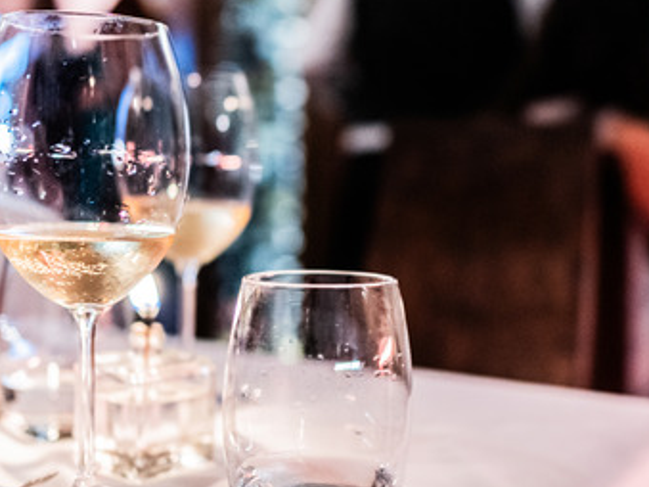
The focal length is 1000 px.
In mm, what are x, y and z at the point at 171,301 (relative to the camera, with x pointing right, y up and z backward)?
(-580, -224, -3845)

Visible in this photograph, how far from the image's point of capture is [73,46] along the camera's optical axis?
1.86ft

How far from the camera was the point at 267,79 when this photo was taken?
5.88 metres

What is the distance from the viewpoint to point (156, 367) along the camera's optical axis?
72 centimetres

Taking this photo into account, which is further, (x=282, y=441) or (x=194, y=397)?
(x=194, y=397)

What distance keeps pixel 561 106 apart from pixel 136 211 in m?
1.78

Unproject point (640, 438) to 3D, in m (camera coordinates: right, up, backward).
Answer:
(0.24, -0.14, -0.72)

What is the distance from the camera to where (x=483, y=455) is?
694 mm

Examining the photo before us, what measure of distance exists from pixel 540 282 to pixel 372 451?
4.75 ft

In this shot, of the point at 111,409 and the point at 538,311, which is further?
the point at 538,311

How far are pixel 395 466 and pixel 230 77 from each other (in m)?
0.49

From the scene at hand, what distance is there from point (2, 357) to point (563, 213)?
1.35 m

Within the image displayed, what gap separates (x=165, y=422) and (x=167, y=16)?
540 centimetres

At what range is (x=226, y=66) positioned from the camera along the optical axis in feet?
18.3

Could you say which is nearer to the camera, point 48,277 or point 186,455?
point 48,277

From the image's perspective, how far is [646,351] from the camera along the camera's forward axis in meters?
2.08

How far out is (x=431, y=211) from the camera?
6.71ft

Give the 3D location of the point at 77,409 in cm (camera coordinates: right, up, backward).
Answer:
(-14, -10, -58)

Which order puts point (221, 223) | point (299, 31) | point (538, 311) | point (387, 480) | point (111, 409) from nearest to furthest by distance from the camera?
point (387, 480)
point (111, 409)
point (221, 223)
point (538, 311)
point (299, 31)

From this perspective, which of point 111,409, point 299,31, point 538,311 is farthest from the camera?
point 299,31

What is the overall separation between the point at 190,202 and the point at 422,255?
123 cm

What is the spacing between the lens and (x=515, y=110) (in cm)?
238

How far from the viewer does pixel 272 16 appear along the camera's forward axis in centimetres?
587
